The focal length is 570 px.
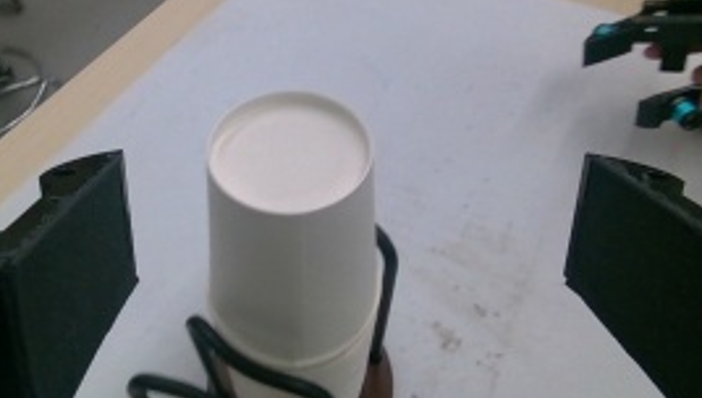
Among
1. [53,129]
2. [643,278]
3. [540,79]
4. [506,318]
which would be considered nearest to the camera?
[643,278]

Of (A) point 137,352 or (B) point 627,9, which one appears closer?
(A) point 137,352

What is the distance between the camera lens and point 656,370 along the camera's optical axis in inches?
3.50

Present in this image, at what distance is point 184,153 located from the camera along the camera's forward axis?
443 millimetres

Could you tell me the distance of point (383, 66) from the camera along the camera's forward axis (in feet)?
1.70

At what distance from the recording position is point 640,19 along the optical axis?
44.8cm

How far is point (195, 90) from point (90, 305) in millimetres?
430

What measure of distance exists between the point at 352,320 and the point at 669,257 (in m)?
0.16

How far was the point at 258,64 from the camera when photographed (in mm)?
514

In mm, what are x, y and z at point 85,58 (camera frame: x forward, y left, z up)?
(1441, 709, 374)

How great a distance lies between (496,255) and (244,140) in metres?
0.26

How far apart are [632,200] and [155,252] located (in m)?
0.35

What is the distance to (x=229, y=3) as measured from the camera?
56.9 cm

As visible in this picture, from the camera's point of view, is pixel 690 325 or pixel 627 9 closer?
pixel 690 325

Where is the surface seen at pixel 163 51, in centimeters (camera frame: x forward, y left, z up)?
(53.6, 18.4, 14.5)

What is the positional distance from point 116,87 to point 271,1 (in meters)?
0.18

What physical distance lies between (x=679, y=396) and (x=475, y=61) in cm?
47.8

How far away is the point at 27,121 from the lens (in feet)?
1.58

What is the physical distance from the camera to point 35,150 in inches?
17.87

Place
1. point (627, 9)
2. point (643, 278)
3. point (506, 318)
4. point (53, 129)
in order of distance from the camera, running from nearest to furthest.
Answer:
point (643, 278), point (506, 318), point (53, 129), point (627, 9)

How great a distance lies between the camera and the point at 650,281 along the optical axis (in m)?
0.09

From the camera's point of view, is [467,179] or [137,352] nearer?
[137,352]

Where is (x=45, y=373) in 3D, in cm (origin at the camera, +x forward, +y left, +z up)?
(7.1, 4.0, -2.3)
